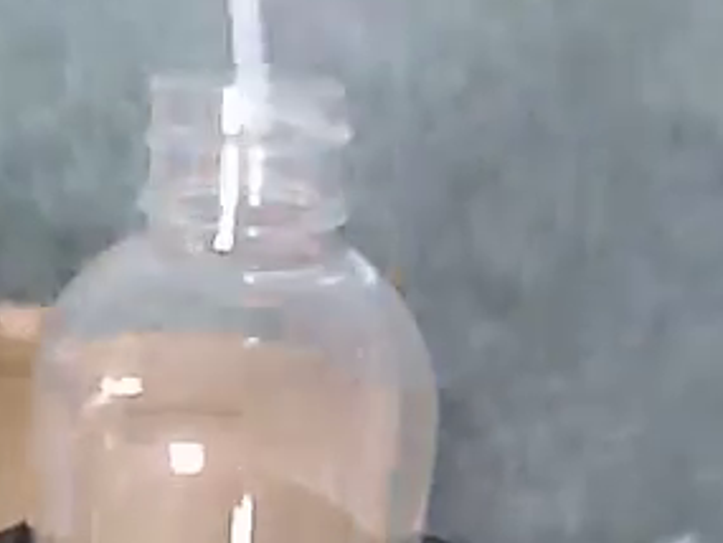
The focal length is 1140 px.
estimated depth of the point at column 41, row 100: 278 millimetres
estimated depth of the point at column 26, row 100: 278 millimetres
estimated depth of the point at column 528, row 150: 282 millimetres
estimated depth of the point at column 523, row 468: 255 millimetres
estimated depth of the point at column 516, row 52: 288 millimetres
estimated depth of the point at column 36, row 201: 268 millimetres
the point at column 36, row 201 distance from the point at column 516, row 52: 121 millimetres
spatial distance the point at column 523, row 468 to the point at column 528, row 150: 77 millimetres
